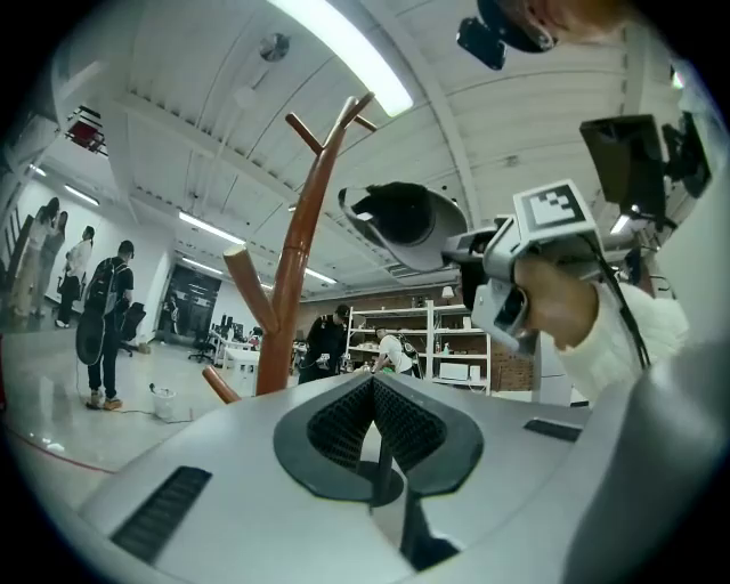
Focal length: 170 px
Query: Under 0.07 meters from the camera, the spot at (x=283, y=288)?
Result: no
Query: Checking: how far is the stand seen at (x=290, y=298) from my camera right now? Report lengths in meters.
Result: 0.16 meters from the camera.
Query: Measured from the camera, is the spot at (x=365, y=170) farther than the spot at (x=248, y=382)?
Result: no
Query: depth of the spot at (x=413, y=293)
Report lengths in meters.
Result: 3.67 meters, roughly.
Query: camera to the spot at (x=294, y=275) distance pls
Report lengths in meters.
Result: Close to 0.17 meters.
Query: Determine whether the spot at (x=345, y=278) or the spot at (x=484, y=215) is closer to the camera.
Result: That would be the spot at (x=484, y=215).
